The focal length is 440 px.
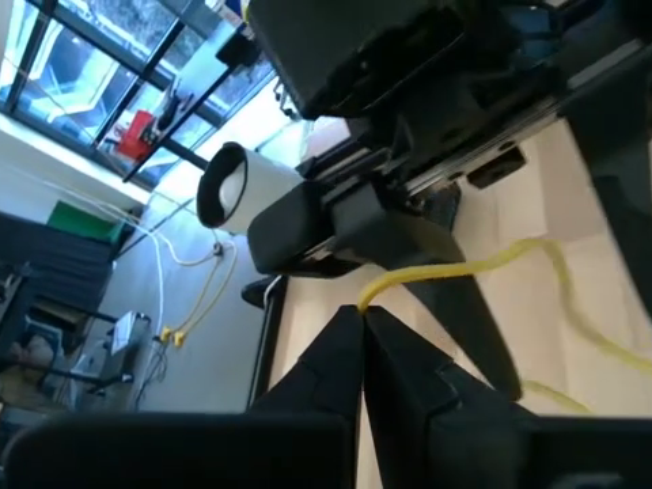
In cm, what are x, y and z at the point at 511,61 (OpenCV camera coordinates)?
(5.8, -5.7, 13.9)

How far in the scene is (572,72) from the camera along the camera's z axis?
0.14 metres

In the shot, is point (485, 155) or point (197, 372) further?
point (197, 372)

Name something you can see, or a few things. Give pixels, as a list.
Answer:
- yellow rubber band (497, 261)

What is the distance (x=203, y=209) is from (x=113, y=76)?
3949 mm

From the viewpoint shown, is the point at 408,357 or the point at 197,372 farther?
the point at 197,372

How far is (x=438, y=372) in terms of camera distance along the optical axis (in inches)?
2.78

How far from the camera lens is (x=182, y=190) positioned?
4.25 metres

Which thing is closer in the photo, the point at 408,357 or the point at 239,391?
the point at 408,357

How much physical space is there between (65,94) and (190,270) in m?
2.20

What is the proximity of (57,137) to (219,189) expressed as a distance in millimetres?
4691

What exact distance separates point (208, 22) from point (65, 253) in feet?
9.50

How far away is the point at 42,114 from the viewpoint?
416.7 cm

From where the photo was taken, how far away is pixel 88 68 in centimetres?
376.7

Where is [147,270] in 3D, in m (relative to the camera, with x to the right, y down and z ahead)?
(-1.693, 0.252, 4.121)

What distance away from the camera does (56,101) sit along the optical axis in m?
4.04

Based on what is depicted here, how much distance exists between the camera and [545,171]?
423mm

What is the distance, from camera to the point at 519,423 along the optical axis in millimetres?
38
